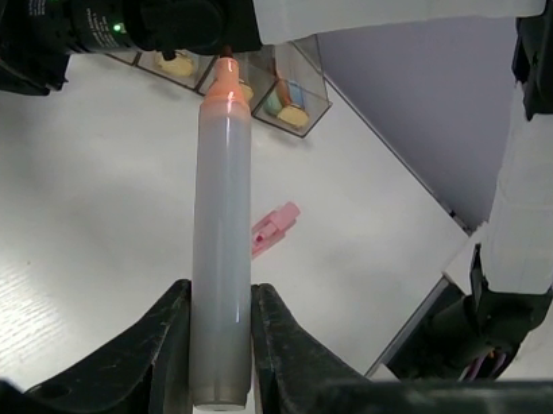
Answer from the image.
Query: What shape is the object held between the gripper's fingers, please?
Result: It is a long, slim cylinder that narrows at one end.
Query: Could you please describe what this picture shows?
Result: A black gripper holds a pale, tube-shaped object with an orange end above a white table, with a pink item and a clear compartmented container nearby.
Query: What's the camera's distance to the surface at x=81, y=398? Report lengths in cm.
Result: 3.9
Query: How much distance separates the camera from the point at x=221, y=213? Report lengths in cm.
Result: 12.6
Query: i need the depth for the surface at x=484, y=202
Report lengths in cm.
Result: 82.8
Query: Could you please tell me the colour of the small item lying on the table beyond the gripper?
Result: It is pink.
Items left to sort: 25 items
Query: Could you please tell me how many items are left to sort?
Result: 25 items
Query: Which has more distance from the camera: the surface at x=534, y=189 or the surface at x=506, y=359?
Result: surface at x=506, y=359
